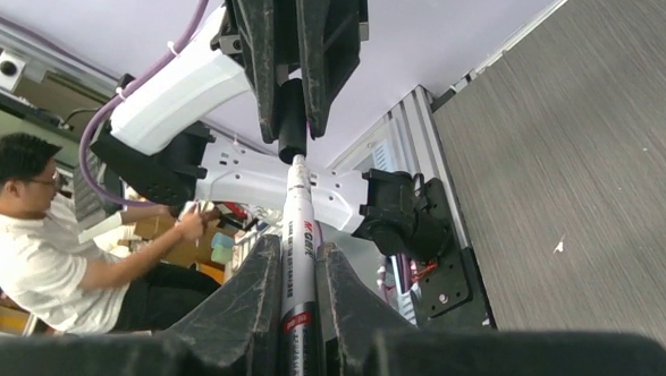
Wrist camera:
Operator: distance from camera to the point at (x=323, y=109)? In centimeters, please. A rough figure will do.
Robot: 20 centimetres
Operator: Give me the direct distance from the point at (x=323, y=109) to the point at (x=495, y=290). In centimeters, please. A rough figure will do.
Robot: 45 centimetres
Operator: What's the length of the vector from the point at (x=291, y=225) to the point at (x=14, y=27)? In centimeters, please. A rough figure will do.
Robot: 78 centimetres
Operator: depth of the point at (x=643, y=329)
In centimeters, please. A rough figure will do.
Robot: 44 centimetres
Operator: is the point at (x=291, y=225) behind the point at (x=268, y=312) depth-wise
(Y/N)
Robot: Y
